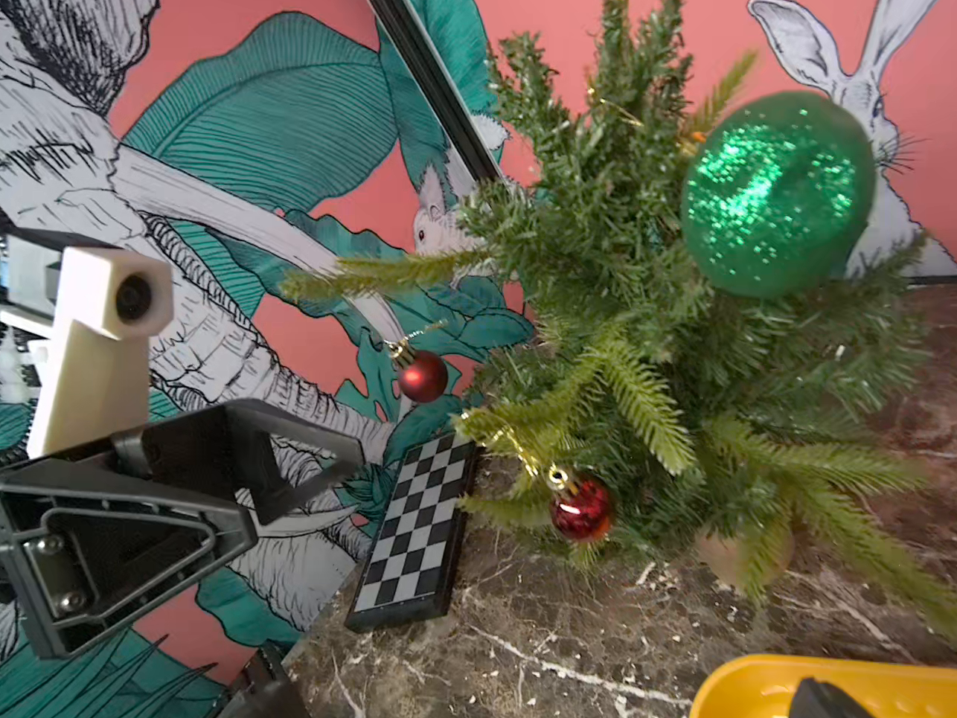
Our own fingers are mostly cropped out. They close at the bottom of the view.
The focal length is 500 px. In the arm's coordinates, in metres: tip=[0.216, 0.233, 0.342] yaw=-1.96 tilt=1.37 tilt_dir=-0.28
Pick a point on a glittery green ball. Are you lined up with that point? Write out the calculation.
Glittery green ball: at (778, 193)
Spot straight below the gripper: below the picture
Gap right in the picture ≈ 0.085 m
Gap up in the picture ≈ 0.106 m
Picture right, in the arm's axes = (cos(yaw), sin(yaw)) = (cos(-1.96), sin(-1.96)) = (-0.379, -0.925)
Picture up, in the arm's axes = (-sin(yaw), cos(yaw)) = (0.925, -0.379)
Move = gap right × picture right + gap up × picture up = 0.085 × (-0.379, -0.925) + 0.106 × (0.925, -0.379) = (0.066, -0.119) m
Goal = tip + move = (0.216, 0.233) + (0.066, -0.119) = (0.282, 0.114) m
Distance to move = √(0.066² + (-0.119)²) = 0.136 m
Lined up (within 0.02 m)? 0.136 ≥ 0.02, so no
